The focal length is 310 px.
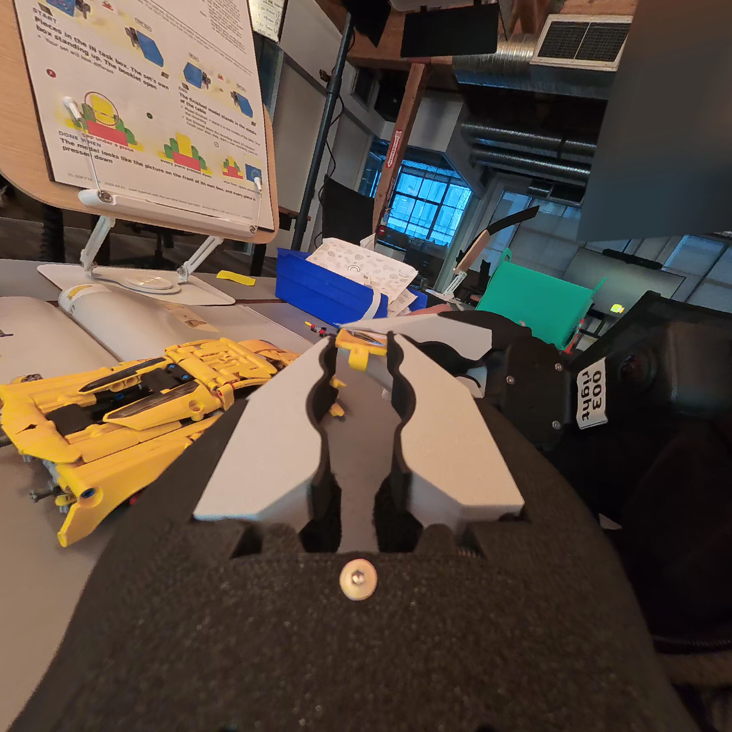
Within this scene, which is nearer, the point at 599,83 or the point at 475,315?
the point at 475,315

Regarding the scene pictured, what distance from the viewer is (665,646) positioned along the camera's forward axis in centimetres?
19.9

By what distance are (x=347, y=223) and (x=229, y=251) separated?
303.6 centimetres

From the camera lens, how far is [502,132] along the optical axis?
4.84m

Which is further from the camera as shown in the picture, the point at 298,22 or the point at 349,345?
the point at 298,22

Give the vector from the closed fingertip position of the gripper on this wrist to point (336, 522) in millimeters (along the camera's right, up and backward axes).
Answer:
(-22, -128, -69)

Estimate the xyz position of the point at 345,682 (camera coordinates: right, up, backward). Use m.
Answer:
(-0.003, -0.041, -0.040)

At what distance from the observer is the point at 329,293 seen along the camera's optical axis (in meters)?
0.60

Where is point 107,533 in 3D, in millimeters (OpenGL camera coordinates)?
(-144, -93, -171)

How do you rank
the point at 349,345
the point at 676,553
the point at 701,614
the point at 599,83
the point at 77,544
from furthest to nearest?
the point at 599,83
the point at 676,553
the point at 701,614
the point at 77,544
the point at 349,345

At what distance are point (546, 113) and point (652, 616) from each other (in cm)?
609.2

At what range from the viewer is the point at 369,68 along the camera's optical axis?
4.69 m

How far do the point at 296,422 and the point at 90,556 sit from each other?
0.17 m

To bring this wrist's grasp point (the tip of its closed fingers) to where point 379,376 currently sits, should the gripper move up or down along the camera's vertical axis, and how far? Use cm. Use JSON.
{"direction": "down", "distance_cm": 2.1}

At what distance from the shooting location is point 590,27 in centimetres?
243.9

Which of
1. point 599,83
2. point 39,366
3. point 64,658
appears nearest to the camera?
point 64,658

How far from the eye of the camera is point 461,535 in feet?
0.21

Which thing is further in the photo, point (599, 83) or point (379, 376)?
point (599, 83)

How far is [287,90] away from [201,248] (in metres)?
4.88

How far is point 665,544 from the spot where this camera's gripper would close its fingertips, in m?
0.28

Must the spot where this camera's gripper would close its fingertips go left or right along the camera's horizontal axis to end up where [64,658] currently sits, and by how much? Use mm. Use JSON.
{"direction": "left", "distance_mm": 44}

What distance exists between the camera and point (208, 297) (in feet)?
1.77

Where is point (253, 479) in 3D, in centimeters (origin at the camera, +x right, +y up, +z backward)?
(-2.6, -2.6, -7.0)

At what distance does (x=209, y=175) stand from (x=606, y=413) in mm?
536

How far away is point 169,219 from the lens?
394 millimetres

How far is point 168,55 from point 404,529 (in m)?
0.60

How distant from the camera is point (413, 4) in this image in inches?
26.33
